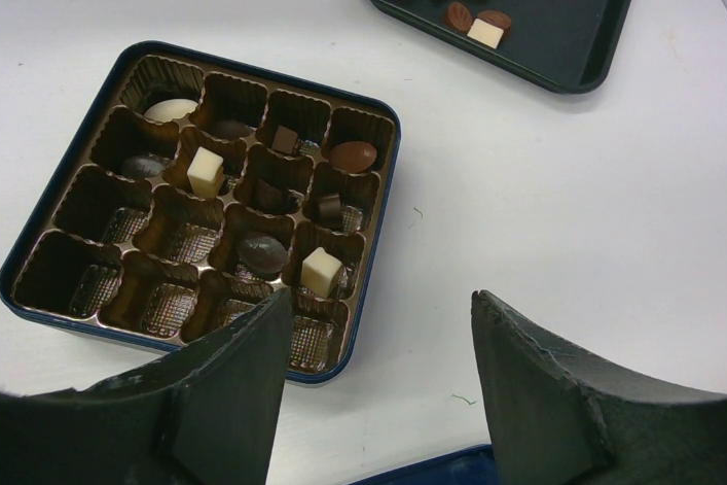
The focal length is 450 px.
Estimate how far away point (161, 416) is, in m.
0.062
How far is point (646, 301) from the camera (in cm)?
34.0
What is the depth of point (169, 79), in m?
0.305
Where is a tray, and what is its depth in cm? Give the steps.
Position in the image: (122, 270)
Opposite edges: (55, 171), (375, 249)
Apparent span = √((375 − 55)² + (249 − 171)²) = 329 px
Actual span ≈ 18.3 cm
Distance from the camera = focal length × actual span / apparent span = 450 × 18.3 / 329 = 25.0 cm
